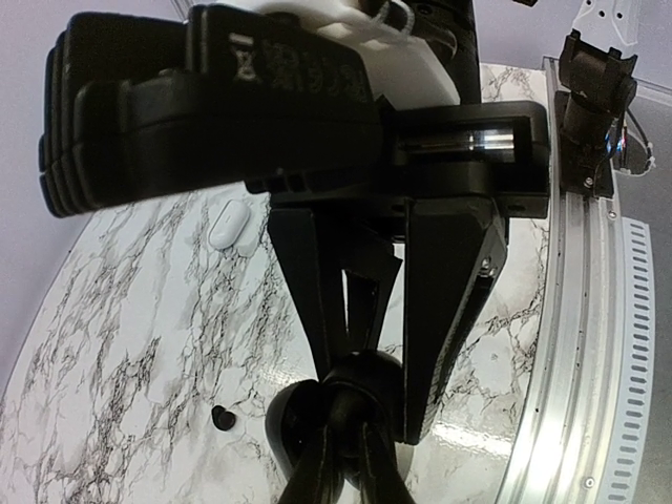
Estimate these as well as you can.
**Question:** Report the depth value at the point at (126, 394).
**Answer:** 0.344 metres

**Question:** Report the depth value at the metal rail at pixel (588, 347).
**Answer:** 0.262 metres

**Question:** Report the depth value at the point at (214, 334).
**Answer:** 0.357 metres

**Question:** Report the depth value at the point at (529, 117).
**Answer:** 0.078 metres

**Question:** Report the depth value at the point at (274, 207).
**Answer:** 0.112 metres

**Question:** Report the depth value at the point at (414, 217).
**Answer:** 0.088 metres

